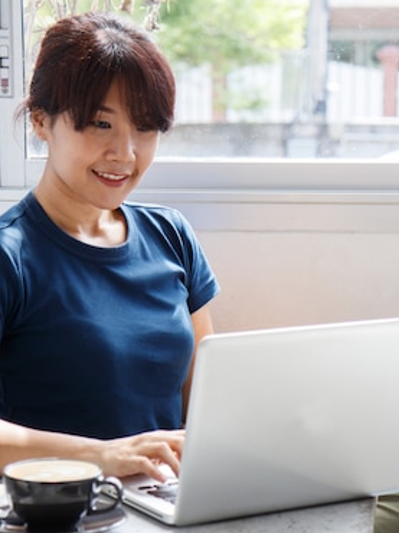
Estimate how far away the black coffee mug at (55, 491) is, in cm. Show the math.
Edges: (6, 492), (123, 492)
Real span ≈ 12.6 cm
Span in pixels = 123 - 6 = 117 px
Focal length ≈ 1220 px
Distance = focal length * real span / span in pixels = 1220 * 12.6 / 117 = 131.4 cm
